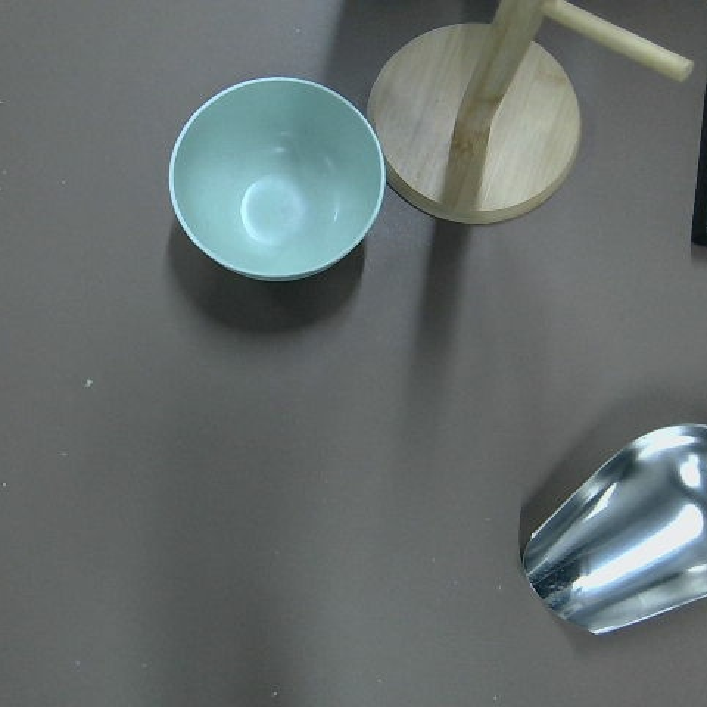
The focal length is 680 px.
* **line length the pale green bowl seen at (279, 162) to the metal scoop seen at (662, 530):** 0.340 m
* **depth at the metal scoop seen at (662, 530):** 0.414 m
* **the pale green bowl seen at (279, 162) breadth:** 0.132 m
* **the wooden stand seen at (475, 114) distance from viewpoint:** 0.450 m
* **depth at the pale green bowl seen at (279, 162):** 0.470 m
